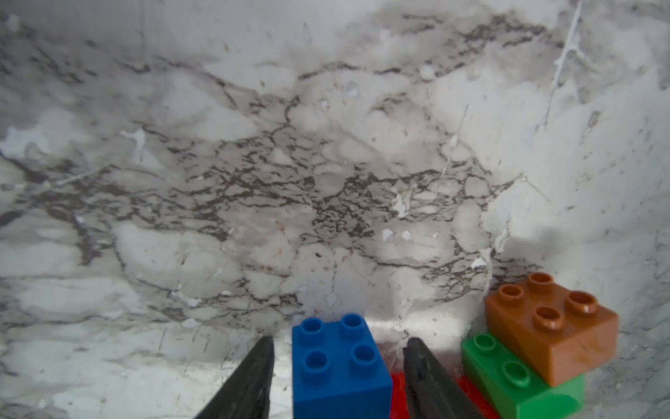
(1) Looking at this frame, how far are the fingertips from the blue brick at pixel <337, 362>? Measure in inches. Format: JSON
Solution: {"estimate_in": 0.6}
